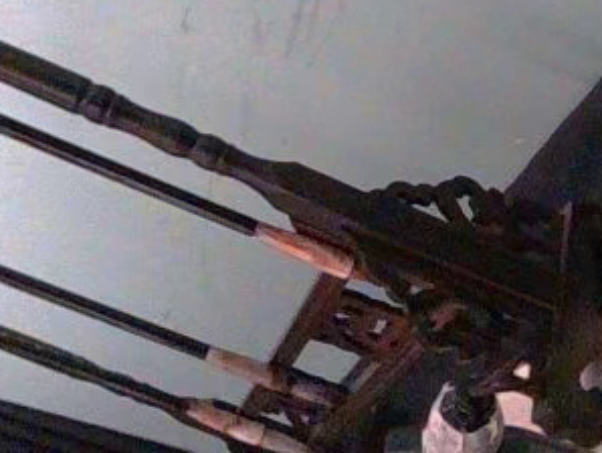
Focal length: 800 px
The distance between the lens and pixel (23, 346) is 47.2 centimetres.
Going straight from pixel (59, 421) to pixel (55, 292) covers 81.3 centimetres.
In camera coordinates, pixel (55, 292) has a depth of 40.0 centimetres.
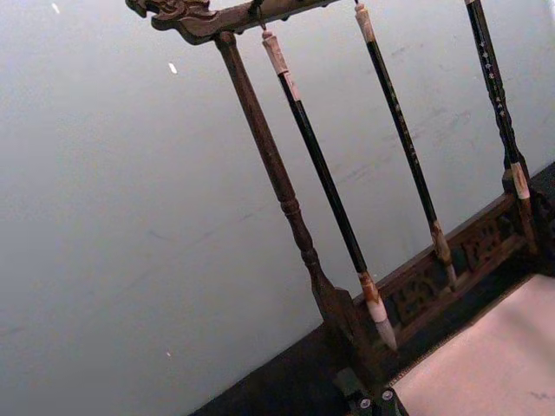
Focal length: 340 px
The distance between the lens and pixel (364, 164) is 44.1 centimetres.
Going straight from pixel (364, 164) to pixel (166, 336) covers 31.6 centimetres.
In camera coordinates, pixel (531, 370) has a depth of 21.7 centimetres.
